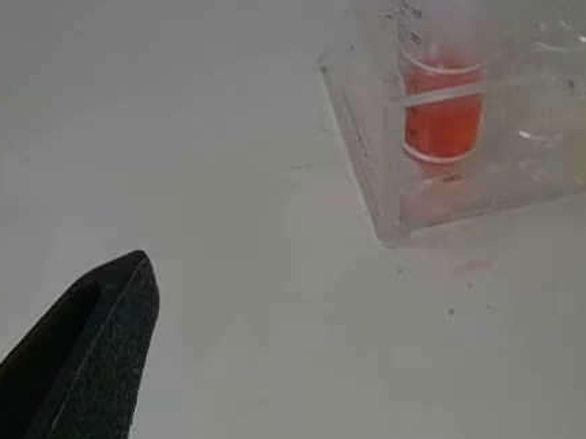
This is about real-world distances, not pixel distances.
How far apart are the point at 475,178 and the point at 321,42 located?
9.1cm

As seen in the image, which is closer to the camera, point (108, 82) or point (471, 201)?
point (471, 201)

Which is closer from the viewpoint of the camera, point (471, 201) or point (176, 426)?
point (176, 426)

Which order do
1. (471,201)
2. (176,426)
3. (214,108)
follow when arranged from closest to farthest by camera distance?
(176,426) < (471,201) < (214,108)

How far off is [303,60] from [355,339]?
127mm

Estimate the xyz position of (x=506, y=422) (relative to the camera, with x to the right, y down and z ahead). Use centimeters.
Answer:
(7.0, 6.6, 27.7)

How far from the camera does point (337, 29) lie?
0.375 meters

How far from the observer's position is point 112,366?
106 mm

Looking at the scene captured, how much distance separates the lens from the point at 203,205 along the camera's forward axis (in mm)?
331

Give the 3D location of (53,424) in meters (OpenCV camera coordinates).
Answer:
(-0.023, 0.020, 0.090)

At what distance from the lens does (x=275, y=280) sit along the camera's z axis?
31.2 cm

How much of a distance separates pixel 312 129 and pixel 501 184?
0.250ft

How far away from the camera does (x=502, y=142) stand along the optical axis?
33.4 cm

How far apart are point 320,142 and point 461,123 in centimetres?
6.4

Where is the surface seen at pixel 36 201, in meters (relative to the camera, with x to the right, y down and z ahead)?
(-0.090, -0.005, 0.335)

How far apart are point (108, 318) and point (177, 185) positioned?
0.233 metres

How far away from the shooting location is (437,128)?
30.1 centimetres

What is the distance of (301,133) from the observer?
1.136 feet

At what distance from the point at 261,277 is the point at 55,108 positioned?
11.0cm

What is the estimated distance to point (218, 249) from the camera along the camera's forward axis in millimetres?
320

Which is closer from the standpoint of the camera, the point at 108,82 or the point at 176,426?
the point at 176,426

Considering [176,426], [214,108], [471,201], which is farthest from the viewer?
[214,108]

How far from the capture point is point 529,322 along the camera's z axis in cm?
29.7
